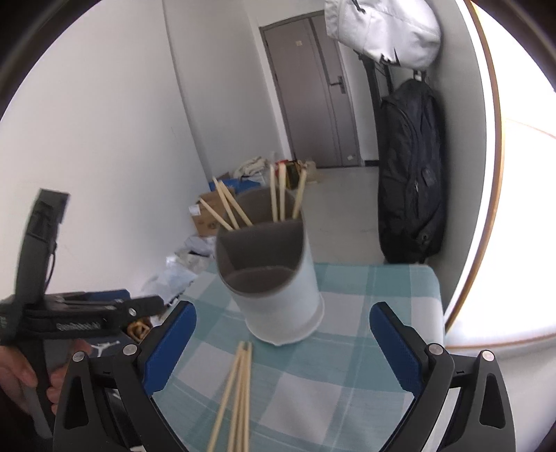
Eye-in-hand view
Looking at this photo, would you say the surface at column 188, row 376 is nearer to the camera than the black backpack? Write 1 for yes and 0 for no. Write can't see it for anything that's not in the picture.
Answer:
1
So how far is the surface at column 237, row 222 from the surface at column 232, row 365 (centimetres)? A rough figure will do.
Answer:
About 19 cm.
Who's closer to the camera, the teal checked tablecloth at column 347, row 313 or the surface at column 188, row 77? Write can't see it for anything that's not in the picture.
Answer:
The teal checked tablecloth at column 347, row 313.
